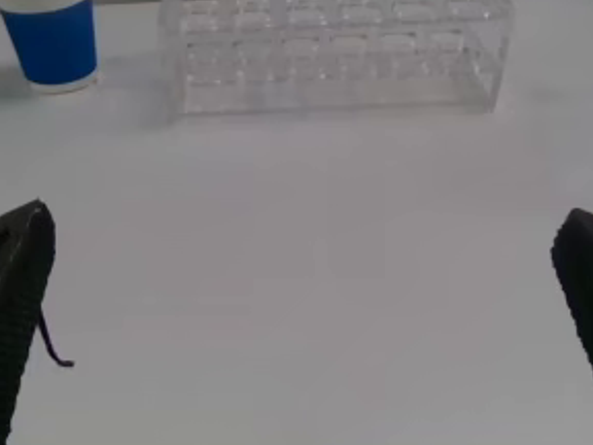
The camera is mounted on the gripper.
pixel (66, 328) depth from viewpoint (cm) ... 33
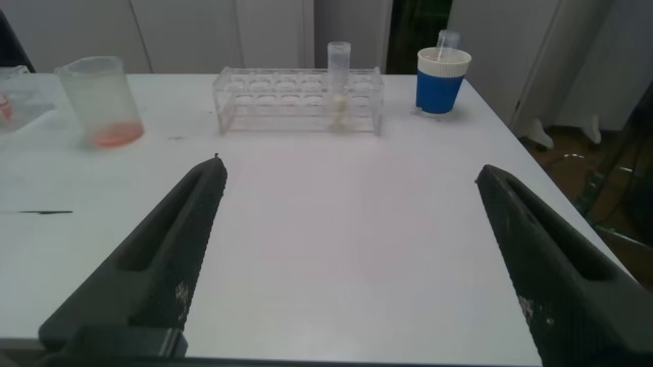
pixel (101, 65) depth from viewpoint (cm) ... 44
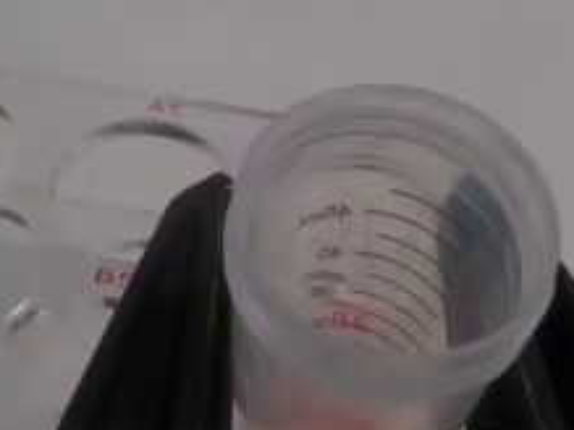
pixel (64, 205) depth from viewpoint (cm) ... 21
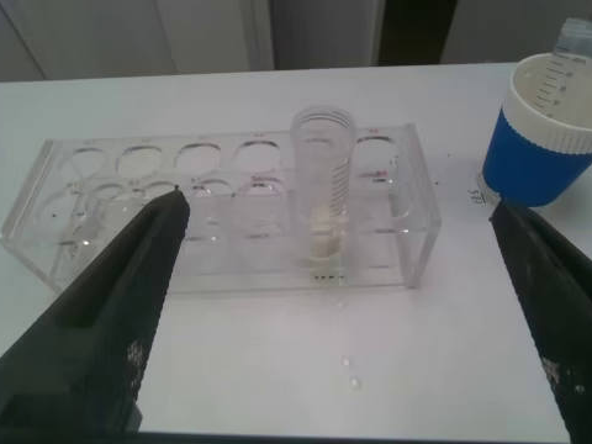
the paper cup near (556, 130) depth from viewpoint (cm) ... 23
